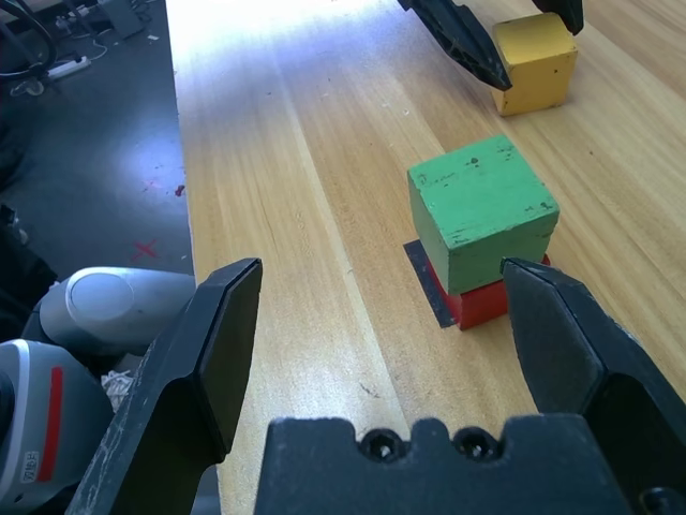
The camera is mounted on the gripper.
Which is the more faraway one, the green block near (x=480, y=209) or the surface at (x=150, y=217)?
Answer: The surface at (x=150, y=217)
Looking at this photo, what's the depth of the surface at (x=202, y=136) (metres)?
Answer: About 0.331 m
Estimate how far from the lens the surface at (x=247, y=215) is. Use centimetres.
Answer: About 27.8 cm
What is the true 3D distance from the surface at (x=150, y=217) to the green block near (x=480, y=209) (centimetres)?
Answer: About 151.8 cm
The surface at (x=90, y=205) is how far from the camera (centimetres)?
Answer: About 157.9 cm
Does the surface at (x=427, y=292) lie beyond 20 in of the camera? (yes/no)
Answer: No
